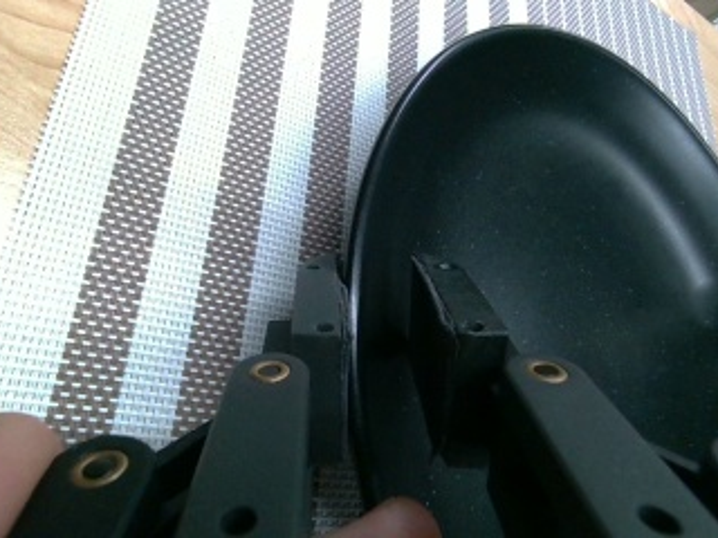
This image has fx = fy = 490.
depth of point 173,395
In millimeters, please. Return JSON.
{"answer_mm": 97}
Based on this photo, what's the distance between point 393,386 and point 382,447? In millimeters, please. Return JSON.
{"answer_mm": 13}
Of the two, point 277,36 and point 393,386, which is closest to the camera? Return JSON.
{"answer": "point 393,386"}
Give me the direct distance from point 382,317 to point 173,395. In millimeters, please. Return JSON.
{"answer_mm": 45}
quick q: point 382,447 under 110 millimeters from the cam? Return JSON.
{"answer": true}
